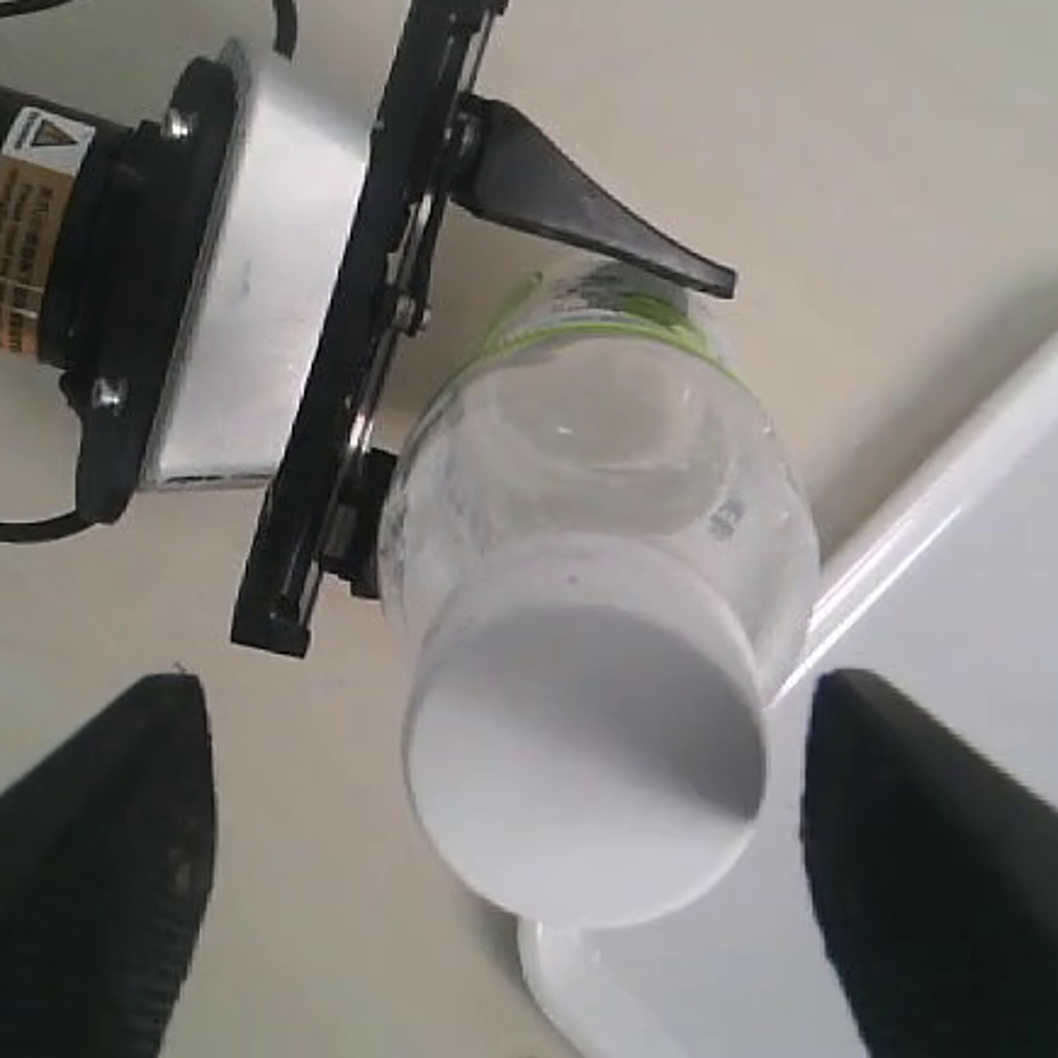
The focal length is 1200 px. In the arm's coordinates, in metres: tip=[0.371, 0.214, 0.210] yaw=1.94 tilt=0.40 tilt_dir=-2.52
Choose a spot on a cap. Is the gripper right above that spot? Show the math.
Cap: pixel (580, 743)
Going straight down, the gripper lands at: (517, 757)
Gap right in the picture ≈ 0.007 m
Gap up in the picture ≈ 0.002 m
Picture right, in the arm's axes = (cos(yaw), sin(yaw)) = (cos(1.94), sin(1.94)) = (-0.361, 0.933)
Picture up, in the arm's axes = (-sin(yaw), cos(yaw)) = (-0.933, -0.361)
Move = gap right × picture right + gap up × picture up = 0.007 × (-0.361, 0.933) + 0.002 × (-0.933, -0.361) = (-0.004, 0.006) m
New position = tip + move = (0.371, 0.214) + (-0.004, 0.006) = (0.367, 0.220) m
Length of the move = √((-0.004)² + 0.006²) = 0.007 m
Lined up (within 0.02 m)? 0.007 < 0.02, so yes
